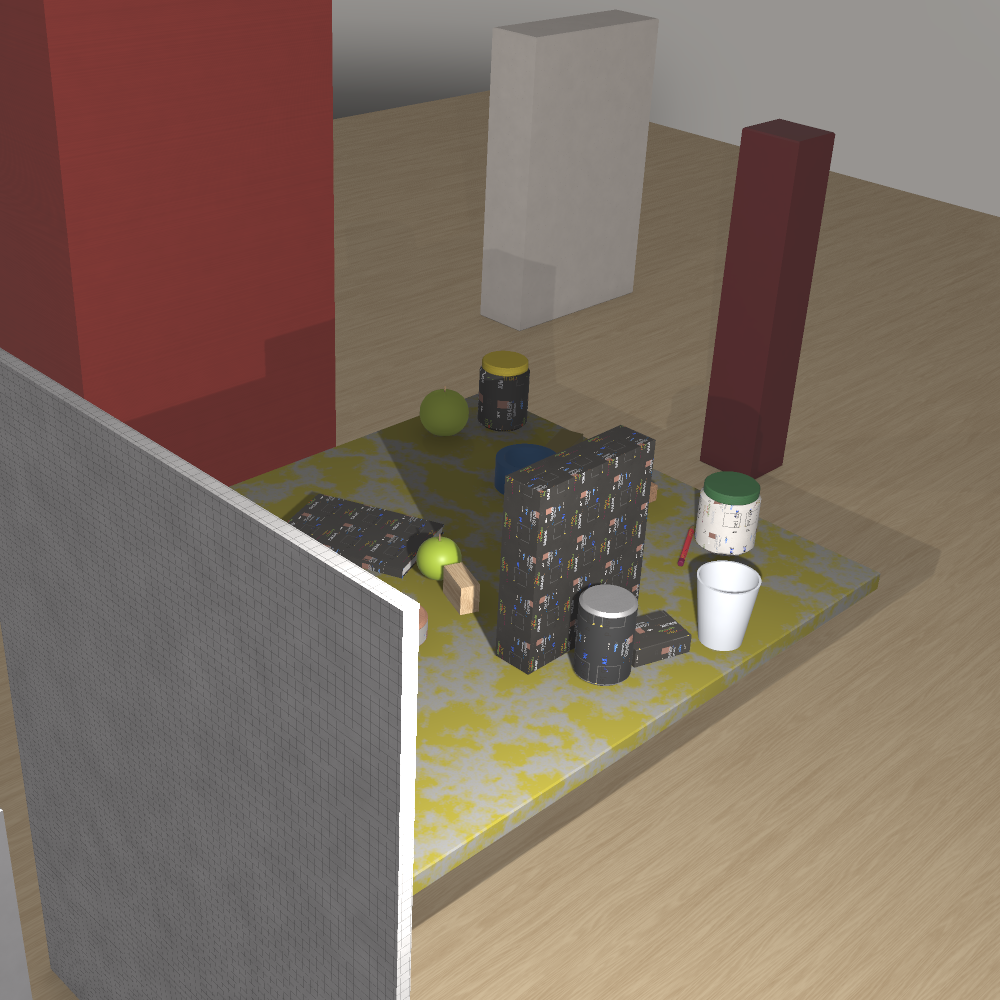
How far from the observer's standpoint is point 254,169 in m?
3.39

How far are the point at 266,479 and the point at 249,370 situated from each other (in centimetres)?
141.8

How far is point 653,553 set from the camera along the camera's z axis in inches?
82.76

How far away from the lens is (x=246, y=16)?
10.545ft

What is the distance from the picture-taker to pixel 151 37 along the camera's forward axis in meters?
3.06

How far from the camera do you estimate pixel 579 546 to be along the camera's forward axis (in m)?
1.80

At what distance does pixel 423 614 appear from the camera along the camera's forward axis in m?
1.87

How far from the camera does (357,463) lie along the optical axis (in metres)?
2.31

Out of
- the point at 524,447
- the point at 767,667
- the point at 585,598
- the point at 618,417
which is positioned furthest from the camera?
the point at 618,417

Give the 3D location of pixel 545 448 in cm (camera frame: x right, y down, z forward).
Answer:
(7.2, -8.2, 227.9)

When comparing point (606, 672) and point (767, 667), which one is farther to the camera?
point (767, 667)

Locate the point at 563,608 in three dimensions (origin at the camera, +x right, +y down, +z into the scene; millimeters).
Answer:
(81, 138, 1823)

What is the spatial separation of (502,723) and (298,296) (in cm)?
212.0

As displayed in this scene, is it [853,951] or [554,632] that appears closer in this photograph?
[554,632]

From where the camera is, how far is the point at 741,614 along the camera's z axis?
1.86 meters

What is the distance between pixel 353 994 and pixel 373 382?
117.41 inches

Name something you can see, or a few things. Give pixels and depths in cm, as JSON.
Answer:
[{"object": "jar", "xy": [503, 391], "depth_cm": 239.2}, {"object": "block", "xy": [461, 588], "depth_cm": 191.4}]

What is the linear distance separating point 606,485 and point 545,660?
0.24 metres
